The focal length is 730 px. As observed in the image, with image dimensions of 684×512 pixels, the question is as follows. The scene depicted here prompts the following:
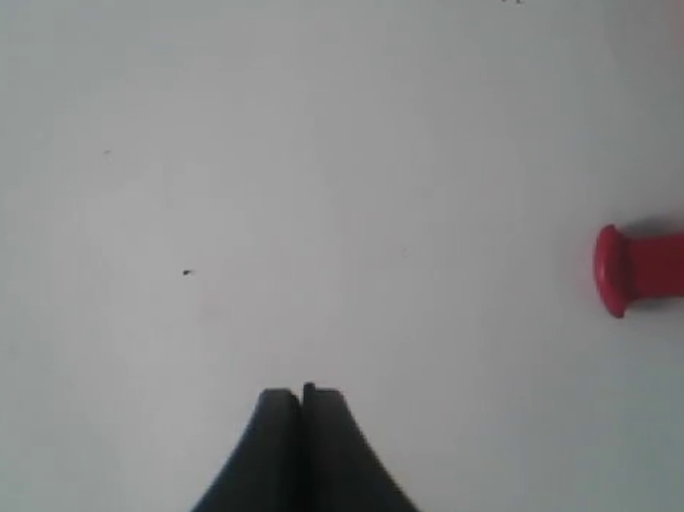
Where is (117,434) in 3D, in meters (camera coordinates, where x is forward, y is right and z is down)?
(0.248, -0.077, 0.062)

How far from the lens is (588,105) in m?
0.241

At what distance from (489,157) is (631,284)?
5.8 cm

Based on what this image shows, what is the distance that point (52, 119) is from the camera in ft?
0.832

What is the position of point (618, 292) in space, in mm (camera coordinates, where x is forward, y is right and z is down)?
(230, 84, 11)

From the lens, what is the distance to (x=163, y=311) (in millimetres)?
249

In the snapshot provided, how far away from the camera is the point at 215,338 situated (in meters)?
0.247

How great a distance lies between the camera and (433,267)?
24.3 cm

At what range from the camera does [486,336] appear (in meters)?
0.241

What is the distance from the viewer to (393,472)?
0.242 metres

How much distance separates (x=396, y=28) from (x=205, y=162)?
3.10 inches

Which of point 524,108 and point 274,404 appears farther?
point 524,108

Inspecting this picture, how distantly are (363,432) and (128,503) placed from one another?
85 mm

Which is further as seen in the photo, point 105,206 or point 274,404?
point 105,206

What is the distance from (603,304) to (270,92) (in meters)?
0.129

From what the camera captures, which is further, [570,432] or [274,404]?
[570,432]

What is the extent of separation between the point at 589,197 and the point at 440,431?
0.293ft

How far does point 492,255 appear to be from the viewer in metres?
0.242

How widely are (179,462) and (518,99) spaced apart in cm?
16.6

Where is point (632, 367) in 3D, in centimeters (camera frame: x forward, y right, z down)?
(23.8, 9.1, 3.5)

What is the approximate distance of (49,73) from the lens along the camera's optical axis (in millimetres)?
254
